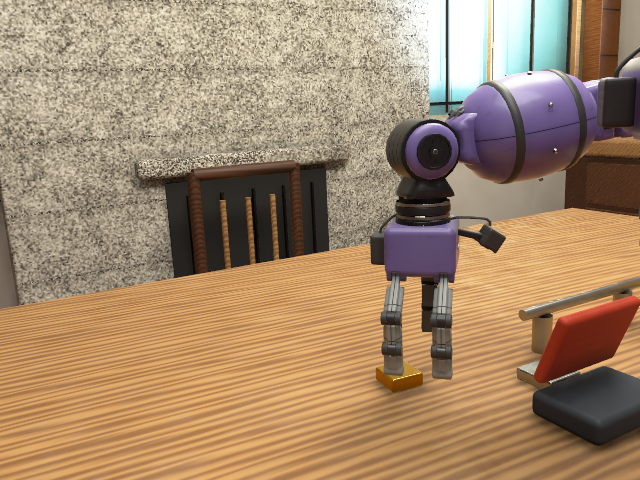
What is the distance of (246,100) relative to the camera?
7.132 ft

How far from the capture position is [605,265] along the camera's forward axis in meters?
1.267

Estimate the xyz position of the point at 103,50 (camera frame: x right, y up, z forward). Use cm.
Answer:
(-69.8, 61.1, 191.0)

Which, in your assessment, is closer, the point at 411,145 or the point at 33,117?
the point at 411,145

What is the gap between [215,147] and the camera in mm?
2145

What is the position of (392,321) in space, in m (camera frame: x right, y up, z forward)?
(0.079, -0.089, 0.644)

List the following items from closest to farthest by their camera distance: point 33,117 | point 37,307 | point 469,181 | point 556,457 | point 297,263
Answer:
point 556,457 → point 37,307 → point 297,263 → point 33,117 → point 469,181

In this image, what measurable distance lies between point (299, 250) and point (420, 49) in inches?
42.02

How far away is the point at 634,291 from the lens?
3.575 feet

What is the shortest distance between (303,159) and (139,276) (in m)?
0.744

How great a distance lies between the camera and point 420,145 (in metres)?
0.636

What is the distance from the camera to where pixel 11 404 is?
0.764m

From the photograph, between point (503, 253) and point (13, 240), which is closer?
point (503, 253)

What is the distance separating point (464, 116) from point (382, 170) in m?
1.871

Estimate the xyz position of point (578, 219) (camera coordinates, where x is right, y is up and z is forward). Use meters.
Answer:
(0.770, 0.061, 1.764)

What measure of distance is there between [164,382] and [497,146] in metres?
0.527

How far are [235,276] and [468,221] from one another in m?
2.491

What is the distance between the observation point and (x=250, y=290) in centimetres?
121.0

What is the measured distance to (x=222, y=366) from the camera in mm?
849

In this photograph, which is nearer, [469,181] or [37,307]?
[37,307]

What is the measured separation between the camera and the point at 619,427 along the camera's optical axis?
614 millimetres

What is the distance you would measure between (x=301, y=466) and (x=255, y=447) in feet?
0.210

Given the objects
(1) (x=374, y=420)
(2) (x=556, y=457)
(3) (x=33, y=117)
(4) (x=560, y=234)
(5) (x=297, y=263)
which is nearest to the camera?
(2) (x=556, y=457)
